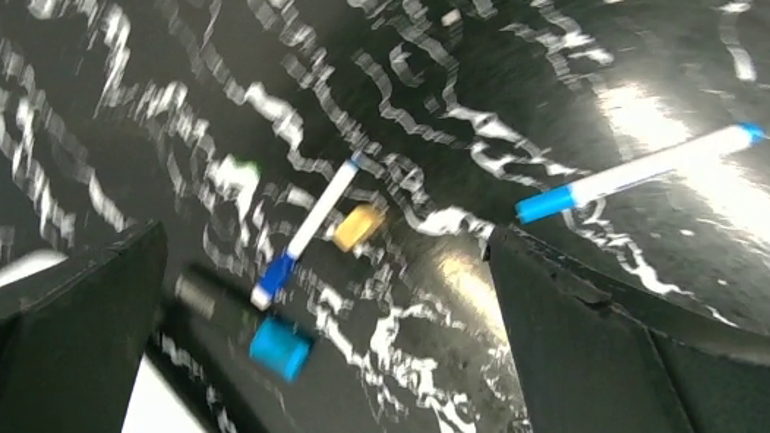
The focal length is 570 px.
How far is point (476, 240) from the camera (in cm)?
33.7
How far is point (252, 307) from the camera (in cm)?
37.4
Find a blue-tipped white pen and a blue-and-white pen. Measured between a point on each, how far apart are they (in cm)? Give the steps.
Blue-tipped white pen: pixel (278, 269), depth ≈ 36.6 cm
Blue-and-white pen: pixel (739, 136), depth ≈ 28.9 cm
Offset in the image plane ≈ 25.6 cm
Depth offset = 36.6 - 28.9 = 7.7 cm
Straight-line distance = √(offset in the image plane² + depth offset²) = √(25.6² + 7.7²) = 26.7 cm
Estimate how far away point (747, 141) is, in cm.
28.8
